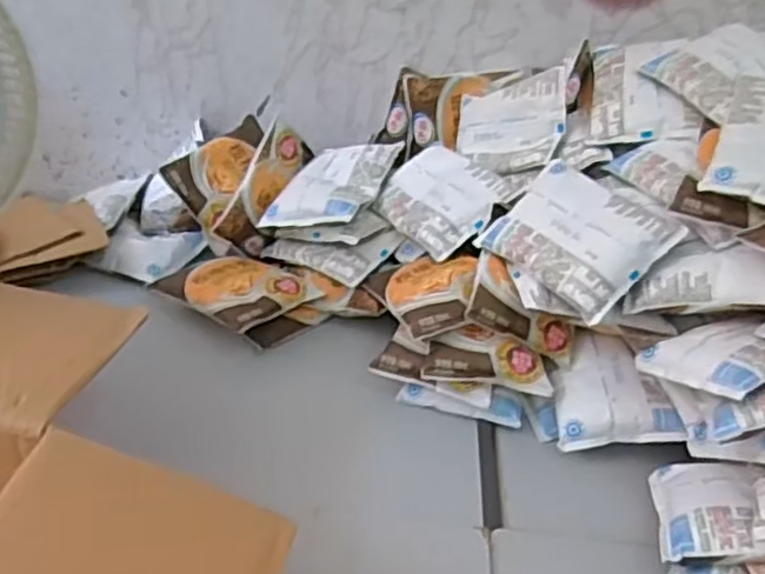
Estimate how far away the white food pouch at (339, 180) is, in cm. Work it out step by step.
Edges: (256, 225), (404, 144)
Real span: about 15.6 cm
Span in pixels = sqrt((404 - 256)^2 + (225 - 144)^2) = 169 px
Focal length: about 780 px
Depth = focal length * real span / span in pixels = 780 * 15.6 / 169 = 72.0 cm
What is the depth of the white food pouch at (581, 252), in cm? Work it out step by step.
Edges: (475, 244), (687, 230)
Real span: about 16.0 cm
Span in pixels = sqrt((687 - 475)^2 + (244 - 230)^2) = 212 px
Depth = focal length * real span / span in pixels = 780 * 16.0 / 212 = 58.9 cm
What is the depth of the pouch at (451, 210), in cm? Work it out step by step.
Edges: (472, 161), (407, 237)
Real span: about 8.9 cm
Span in pixels = sqrt((472 - 407)^2 + (237 - 161)^2) = 100 px
Depth = focal length * real span / span in pixels = 780 * 8.9 / 100 = 69.4 cm
